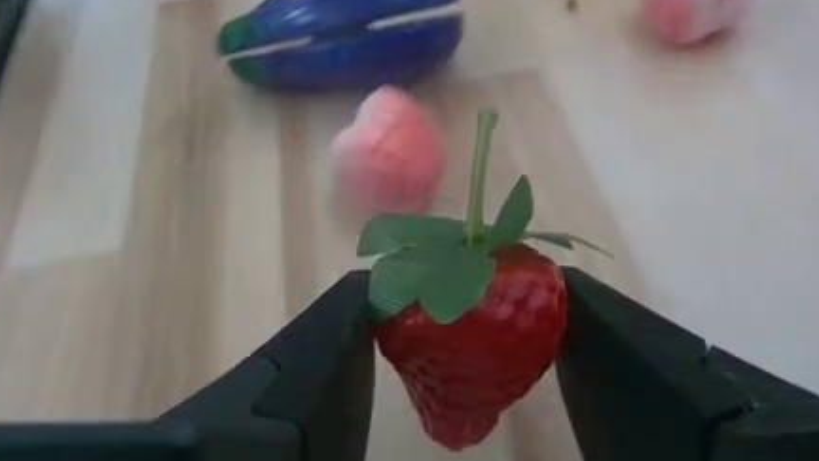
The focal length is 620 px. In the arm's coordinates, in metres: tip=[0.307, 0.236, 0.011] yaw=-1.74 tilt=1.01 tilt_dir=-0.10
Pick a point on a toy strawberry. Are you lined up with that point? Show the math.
Toy strawberry: at (471, 338)
Going straight down, the gripper lands at: (464, 290)
Gap right in the image ≈ 0.001 m
Gap up in the image ≈ -0.014 m
Image right, in the arm's axes = (cos(yaw), sin(yaw)) = (cos(-1.74), sin(-1.74)) = (-0.168, -0.986)
Image up, in the arm's axes = (-sin(yaw), cos(yaw)) = (0.986, -0.168)
Move = gap right * image right + gap up * image up = 0.001 * (-0.168, -0.986) + (-0.014) * (0.986, -0.168) = (-0.014, 0.001) m
New position = tip + move = (0.307, 0.236) + (-0.014, 0.001) = (0.293, 0.237) m
Distance to move = sqrt((-0.014)^2 + 0.001^2) = 0.014 m
Lined up (within 0.02 m)? 0.014 < 0.02, so yes
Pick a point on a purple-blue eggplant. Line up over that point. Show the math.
Purple-blue eggplant: at (342, 25)
Going straight down, the gripper lands at: (464, 290)
Gap right in the image ≈ -0.029 m
Gap up in the image ≈ 0.087 m
Image right, in the arm's axes = (cos(yaw), sin(yaw)) = (cos(-1.74), sin(-1.74)) = (-0.168, -0.986)
Image up, in the arm's axes = (-sin(yaw), cos(yaw)) = (0.986, -0.168)
Move = gap right * image right + gap up * image up = -0.029 * (-0.168, -0.986) + 0.087 * (0.986, -0.168) = (0.091, 0.014) m
New position = tip + move = (0.307, 0.236) + (0.091, 0.014) = (0.398, 0.250) m
Distance to move = sqrt(0.091^2 + 0.014^2) = 0.092 m
Already lined up (within 0.02 m)? 0.092 >= 0.02, so no
